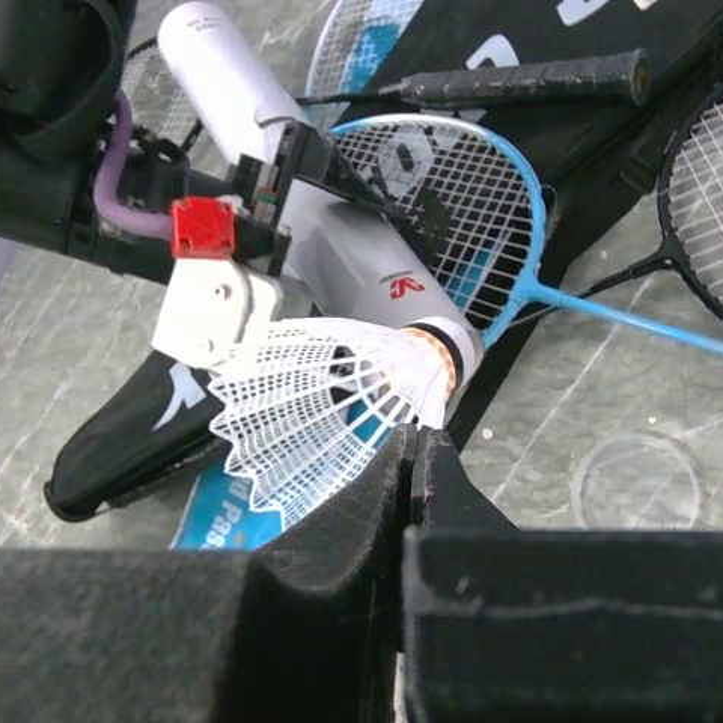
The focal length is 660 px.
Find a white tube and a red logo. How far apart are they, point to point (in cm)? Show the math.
White tube: pixel (243, 104), depth ≈ 46.0 cm
Red logo: pixel (402, 285), depth ≈ 34.6 cm
Gap in the image plane ≈ 18.6 cm
Depth gap = 46.0 - 34.6 = 11.4 cm
Distance = sqrt(gap in the image plane^2 + depth gap^2) = sqrt(18.6^2 + 11.4^2) = 21.8 cm
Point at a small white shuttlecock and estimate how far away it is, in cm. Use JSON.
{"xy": [327, 380], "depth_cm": 16.5}
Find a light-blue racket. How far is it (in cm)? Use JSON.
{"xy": [420, 154], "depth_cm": 46.1}
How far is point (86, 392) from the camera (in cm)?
59.0
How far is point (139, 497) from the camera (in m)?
0.474
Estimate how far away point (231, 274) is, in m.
0.230
